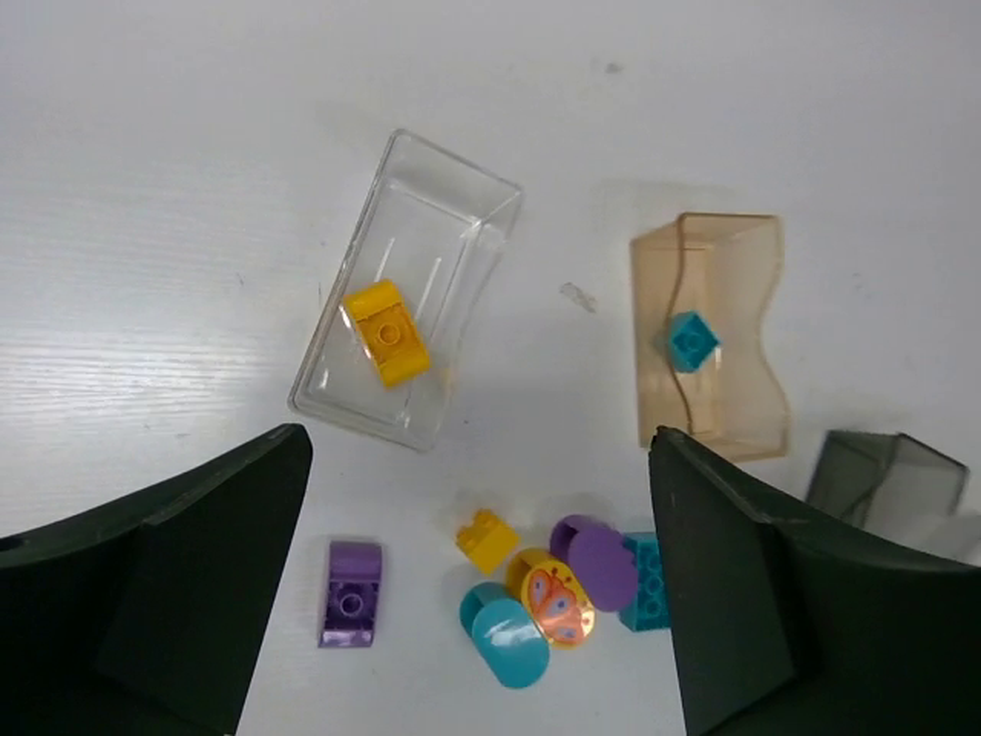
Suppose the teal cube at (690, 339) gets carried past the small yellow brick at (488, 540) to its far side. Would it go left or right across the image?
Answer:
left
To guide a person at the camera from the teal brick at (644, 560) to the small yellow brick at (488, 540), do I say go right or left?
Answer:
left
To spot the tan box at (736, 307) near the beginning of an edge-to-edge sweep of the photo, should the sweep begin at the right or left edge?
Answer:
right
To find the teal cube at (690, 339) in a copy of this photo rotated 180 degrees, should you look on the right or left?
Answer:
left
